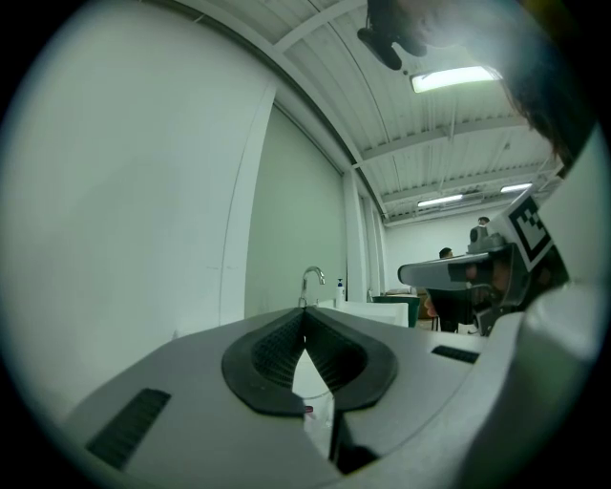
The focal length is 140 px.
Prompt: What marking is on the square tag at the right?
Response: It has a blocky black and white pattern, like a fiducial marker.

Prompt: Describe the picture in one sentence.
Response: A fisheye view past a gripper's grey and black jaws shows a bright white room with a curved metal faucet, ceiling lights and people in the background.

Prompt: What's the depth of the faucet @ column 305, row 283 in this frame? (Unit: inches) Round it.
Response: 26 inches

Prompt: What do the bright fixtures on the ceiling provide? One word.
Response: Light

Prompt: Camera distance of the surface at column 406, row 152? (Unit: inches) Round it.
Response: 73 inches

